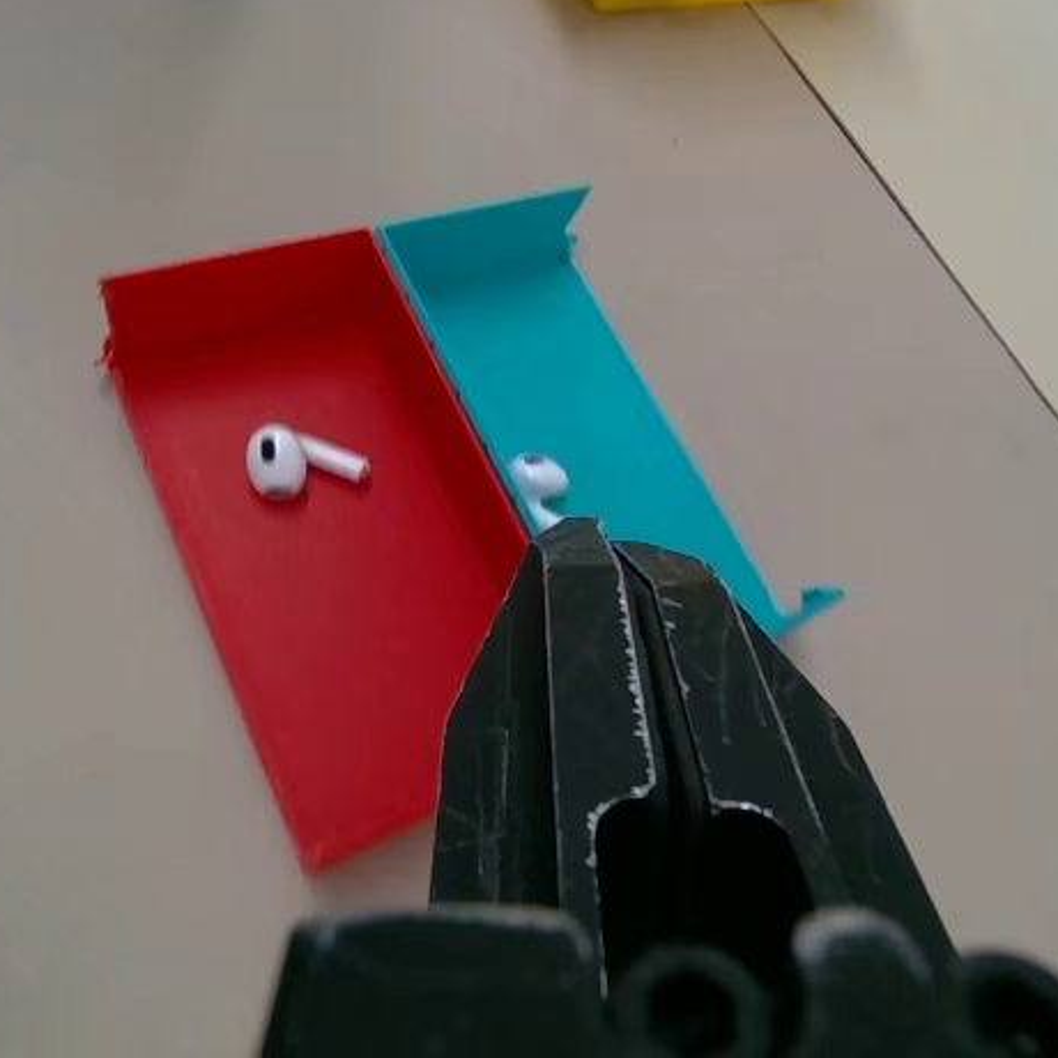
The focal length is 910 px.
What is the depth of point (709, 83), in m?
0.369
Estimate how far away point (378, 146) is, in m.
0.306
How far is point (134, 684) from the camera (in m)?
0.208
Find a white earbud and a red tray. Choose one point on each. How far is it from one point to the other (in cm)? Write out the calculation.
White earbud: pixel (277, 454), depth ≈ 23.2 cm
Red tray: pixel (350, 599), depth ≈ 22.7 cm
Offset across the image ≈ 4.2 cm
Depth offset = 23.2 - 22.7 = 0.5 cm
Total distance = sqrt(offset across the image^2 + depth offset^2) = sqrt(4.2^2 + 0.5^2) = 4.2 cm
